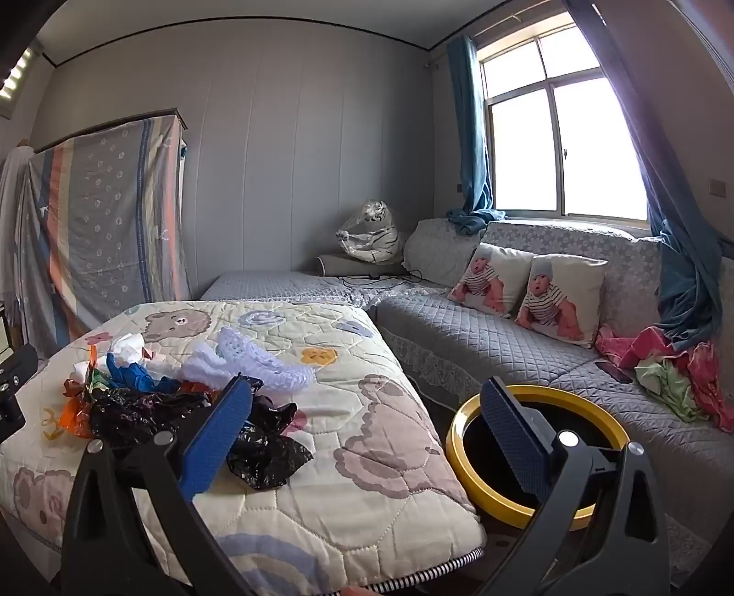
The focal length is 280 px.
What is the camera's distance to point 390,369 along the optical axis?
17.47 inches

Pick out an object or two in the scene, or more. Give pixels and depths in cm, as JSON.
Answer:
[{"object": "yellow-rimmed bin", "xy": [464, 440], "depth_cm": 30.4}]

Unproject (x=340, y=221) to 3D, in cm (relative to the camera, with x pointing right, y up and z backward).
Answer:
(-22.7, 64.8, -231.3)

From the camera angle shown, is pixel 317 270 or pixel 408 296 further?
pixel 317 270

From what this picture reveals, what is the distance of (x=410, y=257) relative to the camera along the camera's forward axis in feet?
7.408

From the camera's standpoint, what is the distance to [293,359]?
1.416ft

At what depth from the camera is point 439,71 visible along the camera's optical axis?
7.052 ft

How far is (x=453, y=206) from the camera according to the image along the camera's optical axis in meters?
2.347

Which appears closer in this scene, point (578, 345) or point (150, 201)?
point (578, 345)

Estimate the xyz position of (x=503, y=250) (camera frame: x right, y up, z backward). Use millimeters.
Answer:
(702, 245, -1325)

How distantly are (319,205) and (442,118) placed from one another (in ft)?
4.926

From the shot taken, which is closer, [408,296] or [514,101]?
[408,296]

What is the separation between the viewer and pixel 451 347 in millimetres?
910

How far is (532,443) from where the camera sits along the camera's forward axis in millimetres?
64

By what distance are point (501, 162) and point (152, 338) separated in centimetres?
241.7

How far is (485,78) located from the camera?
5.974 feet

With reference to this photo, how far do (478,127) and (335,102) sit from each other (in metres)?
1.240

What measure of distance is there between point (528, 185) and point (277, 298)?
1.872 m
